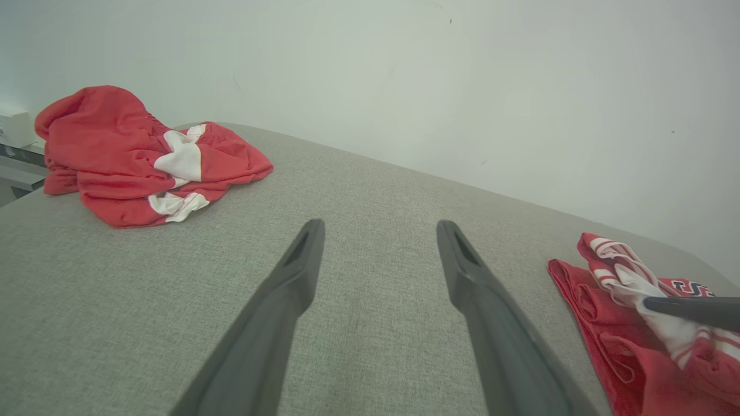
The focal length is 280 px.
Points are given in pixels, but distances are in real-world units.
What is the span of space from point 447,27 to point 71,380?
26.30 inches

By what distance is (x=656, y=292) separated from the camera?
23.7 centimetres

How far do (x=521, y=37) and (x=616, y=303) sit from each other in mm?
510

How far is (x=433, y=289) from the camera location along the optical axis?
0.244 metres

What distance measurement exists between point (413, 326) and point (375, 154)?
0.503m

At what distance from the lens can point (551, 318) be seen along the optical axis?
252 mm

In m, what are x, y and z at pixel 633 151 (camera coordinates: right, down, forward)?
(0.597, -0.154, 0.618)

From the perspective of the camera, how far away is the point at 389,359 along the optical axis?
19.0 centimetres

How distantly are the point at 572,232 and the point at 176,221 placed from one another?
50.4 cm

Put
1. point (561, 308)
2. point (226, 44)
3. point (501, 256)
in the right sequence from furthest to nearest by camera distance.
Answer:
point (226, 44) → point (501, 256) → point (561, 308)

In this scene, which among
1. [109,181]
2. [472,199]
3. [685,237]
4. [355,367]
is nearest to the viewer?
[355,367]

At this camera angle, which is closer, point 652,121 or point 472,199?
point 472,199

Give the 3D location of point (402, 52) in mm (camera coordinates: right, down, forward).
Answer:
(61, -330, 550)

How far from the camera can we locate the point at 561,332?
241 millimetres

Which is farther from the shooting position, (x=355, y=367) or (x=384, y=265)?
(x=384, y=265)

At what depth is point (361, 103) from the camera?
603mm

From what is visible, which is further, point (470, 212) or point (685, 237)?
point (685, 237)

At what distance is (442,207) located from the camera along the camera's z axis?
1.207 ft

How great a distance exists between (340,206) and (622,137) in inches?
26.80

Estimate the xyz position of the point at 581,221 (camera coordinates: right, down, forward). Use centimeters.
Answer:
(36.1, 0.4, 47.5)

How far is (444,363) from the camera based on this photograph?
19.7cm

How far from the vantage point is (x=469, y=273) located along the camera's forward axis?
0.261 ft

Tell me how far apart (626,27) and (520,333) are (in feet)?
2.433
